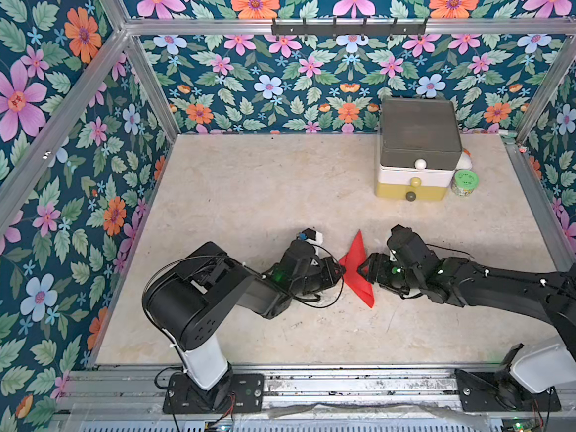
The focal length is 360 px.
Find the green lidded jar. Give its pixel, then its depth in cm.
(465, 182), 104.5 cm
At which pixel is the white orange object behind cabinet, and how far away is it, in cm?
(465, 161), 109.5 cm
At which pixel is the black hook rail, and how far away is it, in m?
(304, 28), 0.946 m
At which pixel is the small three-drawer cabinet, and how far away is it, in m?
(420, 146), 0.918 m
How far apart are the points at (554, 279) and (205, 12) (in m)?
0.94
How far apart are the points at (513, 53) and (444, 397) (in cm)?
89.9
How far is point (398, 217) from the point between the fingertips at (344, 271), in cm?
22.7
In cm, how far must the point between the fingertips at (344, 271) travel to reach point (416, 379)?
28.3
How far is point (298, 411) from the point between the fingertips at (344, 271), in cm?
31.6
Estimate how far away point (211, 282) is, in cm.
54.3
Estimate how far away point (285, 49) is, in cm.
102.4
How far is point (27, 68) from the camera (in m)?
0.68
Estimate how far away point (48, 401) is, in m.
0.73
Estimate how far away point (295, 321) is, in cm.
84.9
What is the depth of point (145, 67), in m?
1.03
